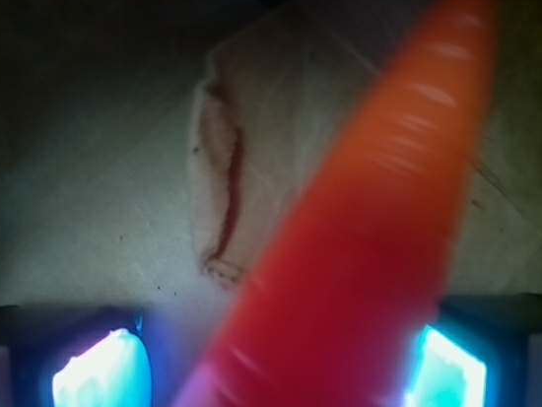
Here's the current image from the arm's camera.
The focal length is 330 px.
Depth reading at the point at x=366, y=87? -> 6.8cm
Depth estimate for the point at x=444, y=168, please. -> 6.8cm
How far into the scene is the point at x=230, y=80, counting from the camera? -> 6.5cm
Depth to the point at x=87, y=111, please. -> 6.2cm
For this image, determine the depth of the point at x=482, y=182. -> 6.9cm
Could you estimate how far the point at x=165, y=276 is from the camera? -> 6.3cm
